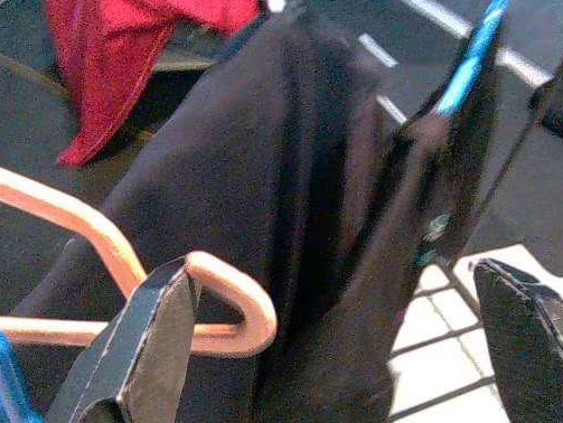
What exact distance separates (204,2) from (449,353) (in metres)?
0.975

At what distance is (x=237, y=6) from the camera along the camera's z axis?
109.5cm

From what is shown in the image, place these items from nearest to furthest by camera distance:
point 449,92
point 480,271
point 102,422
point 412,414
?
point 102,422, point 480,271, point 449,92, point 412,414

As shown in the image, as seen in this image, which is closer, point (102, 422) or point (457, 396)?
point (102, 422)

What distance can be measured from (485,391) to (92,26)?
1.210m

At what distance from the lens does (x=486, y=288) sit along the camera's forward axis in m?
0.096

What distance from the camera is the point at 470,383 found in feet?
2.929

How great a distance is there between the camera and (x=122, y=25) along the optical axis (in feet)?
3.488

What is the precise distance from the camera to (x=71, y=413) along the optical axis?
0.065 m

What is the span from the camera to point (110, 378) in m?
0.069

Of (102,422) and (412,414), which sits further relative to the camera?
(412,414)

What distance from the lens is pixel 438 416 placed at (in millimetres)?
850

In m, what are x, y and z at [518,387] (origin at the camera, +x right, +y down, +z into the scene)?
(0.046, 0.034, 0.084)

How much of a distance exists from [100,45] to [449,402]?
1112mm

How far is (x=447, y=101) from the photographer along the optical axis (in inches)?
9.18

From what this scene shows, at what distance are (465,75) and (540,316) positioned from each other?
0.200 metres

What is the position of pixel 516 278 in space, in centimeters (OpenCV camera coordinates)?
(5.0, 1.4, 9.3)

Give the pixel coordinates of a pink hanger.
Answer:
(111,251)
